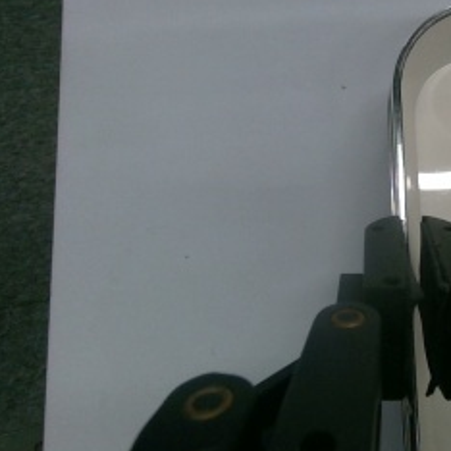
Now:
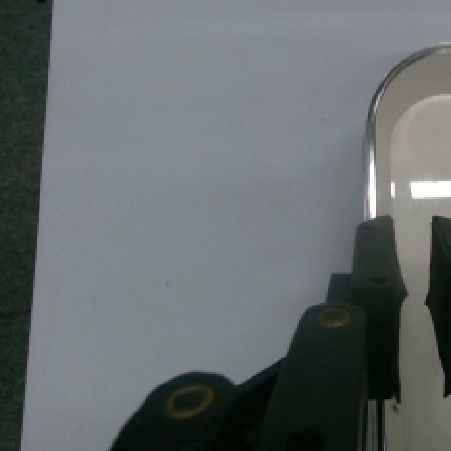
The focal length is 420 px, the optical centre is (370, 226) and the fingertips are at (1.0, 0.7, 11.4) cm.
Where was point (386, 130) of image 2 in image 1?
[411, 101]
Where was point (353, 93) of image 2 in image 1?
[377, 51]
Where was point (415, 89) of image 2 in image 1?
[440, 52]
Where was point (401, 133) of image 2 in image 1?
[426, 100]
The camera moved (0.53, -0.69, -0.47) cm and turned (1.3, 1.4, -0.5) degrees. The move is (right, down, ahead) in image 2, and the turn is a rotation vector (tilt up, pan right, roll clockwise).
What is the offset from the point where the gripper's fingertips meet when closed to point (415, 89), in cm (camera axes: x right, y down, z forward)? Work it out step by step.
Match in image 1: (440, 52)
Lens distortion: small
Without the rotation = (440, 52) rotated by (-1.3, -1.4, 0.5) degrees = (430, 64)
Shift in y = 64 − 89 = -25 px
Pixels from centre = 64 − 226 = -162 px
Depth = (focal length × move down − pixels from centre × move ahead) / shift = (420 × (-0.69) − (-162) × (-0.47)) / (-25) = (-289.8 − 76.14) / (-25) = -365.94 / (-25) = 14.6 cm
Right of the camera = (x − centre x) × depth / focal length = (415 − 370) × 14.6 / 420 = 1.6 cm
Down from the camera = (y − centre y) × depth / focal length = (89 − 226) × 14.6 / 420 = -4.8 cm
Offset = (right, down, depth) − fingertips = (1.6, -4.8, 14.6) − (1.0, 0.7, 11.4) = (0.6, -5.5, 3.2) cm
If I closed now, would that point be between the fingertips? no
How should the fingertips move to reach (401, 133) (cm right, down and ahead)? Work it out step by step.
Match in image 1: (426, 100)
Lens distortion: small
Without the rotation = (426, 100) rotated by (-1.3, -1.4, 0.5) degrees = (416, 111)
Shift in y = 111 − 133 = -22 px
Pixels from centre = 111 − 226 = -115 px
Depth = (focal length × move down − pixels from centre × move ahead) / shift = (420 × (-0.69) − (-115) × (-0.47)) / (-22) = (-289.8 − 54.05) / (-22) = -343.85 / (-22) = 15.6 cm
Right of the camera = (x − centre x) × depth / focal length = (401 − 370) × 15.6 / 420 = 1.2 cm
Down from the camera = (y − centre y) × depth / focal length = (133 − 226) × 15.6 / 420 = -3.5 cm
Offset = (right, down, depth) − fingertips = (1.2, -3.5, 15.6) − (1.0, 0.7, 11.4) = (0.2, -4.2, 4.2) cm
If I closed now, would that point be between the fingertips? no
